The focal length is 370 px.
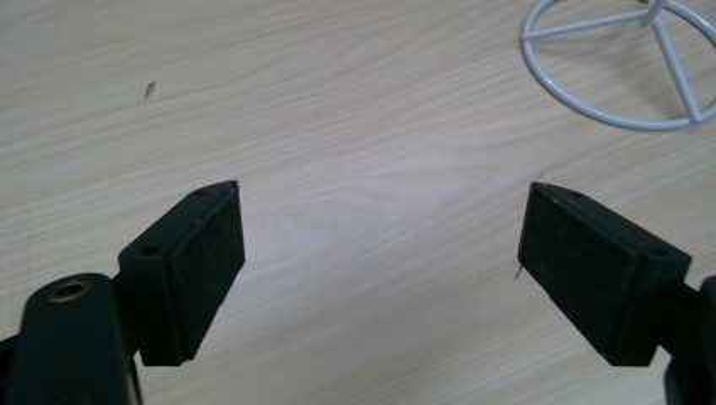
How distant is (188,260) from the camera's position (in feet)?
0.247

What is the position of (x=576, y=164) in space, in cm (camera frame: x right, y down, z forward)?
(13.0, -2.3, 21.7)

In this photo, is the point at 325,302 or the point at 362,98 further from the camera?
the point at 362,98

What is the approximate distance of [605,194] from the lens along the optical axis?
0.681ft

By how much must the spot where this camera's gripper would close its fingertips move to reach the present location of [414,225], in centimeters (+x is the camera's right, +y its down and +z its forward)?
(2.1, 1.0, 9.1)

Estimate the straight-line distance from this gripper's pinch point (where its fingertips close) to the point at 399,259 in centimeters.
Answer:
8.8

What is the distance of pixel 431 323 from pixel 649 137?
0.591 feet

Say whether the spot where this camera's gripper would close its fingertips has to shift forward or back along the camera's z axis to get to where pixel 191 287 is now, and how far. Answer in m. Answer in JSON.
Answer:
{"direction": "back", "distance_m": 0.035}

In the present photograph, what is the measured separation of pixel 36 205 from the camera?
21.4 centimetres

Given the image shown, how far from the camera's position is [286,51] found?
10.43 inches

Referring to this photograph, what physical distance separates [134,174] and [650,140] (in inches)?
12.46

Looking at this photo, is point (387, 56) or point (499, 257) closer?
point (499, 257)

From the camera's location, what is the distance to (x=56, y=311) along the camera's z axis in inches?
2.42

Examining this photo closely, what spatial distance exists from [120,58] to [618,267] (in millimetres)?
319

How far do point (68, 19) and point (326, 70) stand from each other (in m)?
0.213

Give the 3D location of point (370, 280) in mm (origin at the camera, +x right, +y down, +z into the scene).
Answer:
(6, 40, 190)

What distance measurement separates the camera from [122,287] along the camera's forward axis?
7.1 centimetres

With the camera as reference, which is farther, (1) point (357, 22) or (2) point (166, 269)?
(1) point (357, 22)

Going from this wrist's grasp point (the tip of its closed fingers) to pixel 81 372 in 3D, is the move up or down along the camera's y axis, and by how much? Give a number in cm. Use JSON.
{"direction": "down", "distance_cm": 2.2}

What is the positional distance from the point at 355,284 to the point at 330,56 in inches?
6.49

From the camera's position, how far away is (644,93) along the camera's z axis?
0.240 metres

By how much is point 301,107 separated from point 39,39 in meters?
0.215

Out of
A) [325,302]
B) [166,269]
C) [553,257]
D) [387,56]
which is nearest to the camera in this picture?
[166,269]

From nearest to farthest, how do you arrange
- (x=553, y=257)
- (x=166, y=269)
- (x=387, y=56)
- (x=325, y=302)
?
(x=166, y=269) < (x=553, y=257) < (x=325, y=302) < (x=387, y=56)

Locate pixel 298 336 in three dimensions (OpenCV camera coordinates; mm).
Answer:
(-29, 65, 178)

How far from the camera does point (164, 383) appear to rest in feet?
0.558

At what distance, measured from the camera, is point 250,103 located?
0.244m
